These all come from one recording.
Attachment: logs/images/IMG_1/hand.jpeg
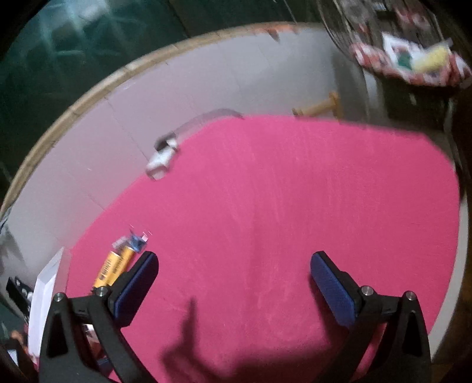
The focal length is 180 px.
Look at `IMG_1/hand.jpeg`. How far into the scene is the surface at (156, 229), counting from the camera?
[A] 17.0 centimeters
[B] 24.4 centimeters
[B]
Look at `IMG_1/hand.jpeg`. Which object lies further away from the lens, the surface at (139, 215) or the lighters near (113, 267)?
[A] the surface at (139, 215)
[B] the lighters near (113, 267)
[A]
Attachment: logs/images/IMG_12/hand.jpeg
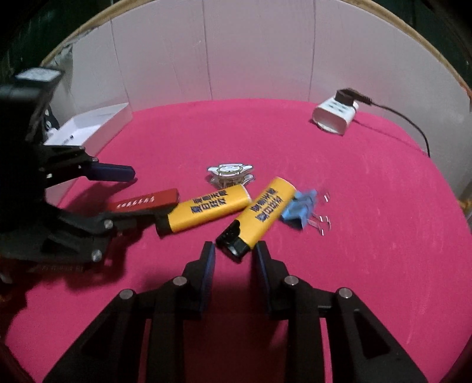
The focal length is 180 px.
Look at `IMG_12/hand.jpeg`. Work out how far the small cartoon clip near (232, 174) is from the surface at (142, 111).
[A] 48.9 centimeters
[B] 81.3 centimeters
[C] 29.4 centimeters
[C]
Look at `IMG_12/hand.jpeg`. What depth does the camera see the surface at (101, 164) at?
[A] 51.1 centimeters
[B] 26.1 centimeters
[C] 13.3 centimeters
[C]
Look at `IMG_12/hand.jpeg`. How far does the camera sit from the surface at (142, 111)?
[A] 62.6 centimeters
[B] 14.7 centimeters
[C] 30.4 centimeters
[C]
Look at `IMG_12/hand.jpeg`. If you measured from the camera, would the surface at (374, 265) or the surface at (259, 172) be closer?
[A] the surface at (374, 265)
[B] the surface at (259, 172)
[A]
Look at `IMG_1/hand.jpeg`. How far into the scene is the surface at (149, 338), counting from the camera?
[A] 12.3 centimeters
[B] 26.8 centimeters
[A]
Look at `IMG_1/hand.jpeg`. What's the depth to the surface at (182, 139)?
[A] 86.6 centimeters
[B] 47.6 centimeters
[B]
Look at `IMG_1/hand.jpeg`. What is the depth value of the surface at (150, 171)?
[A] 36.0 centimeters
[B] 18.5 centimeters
[A]
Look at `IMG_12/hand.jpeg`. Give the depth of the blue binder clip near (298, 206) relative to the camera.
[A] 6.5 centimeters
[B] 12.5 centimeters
[B]
